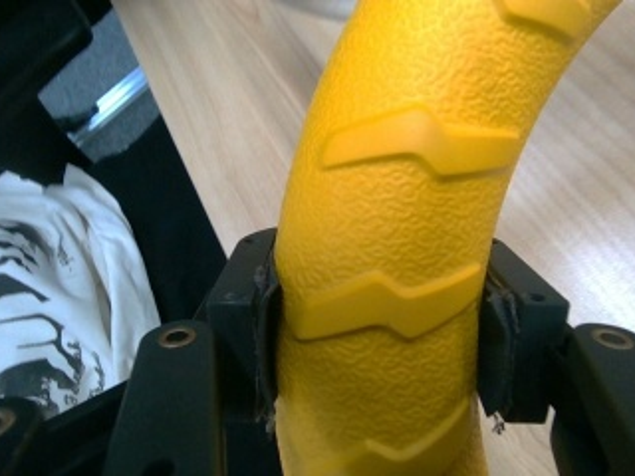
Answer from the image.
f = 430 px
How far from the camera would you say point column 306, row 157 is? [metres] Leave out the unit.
0.072
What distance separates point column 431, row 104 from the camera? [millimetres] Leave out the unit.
61
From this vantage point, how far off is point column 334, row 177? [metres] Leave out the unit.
0.068
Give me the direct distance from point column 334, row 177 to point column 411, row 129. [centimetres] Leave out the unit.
1.4
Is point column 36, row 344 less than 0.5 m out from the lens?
yes
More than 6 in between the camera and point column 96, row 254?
yes
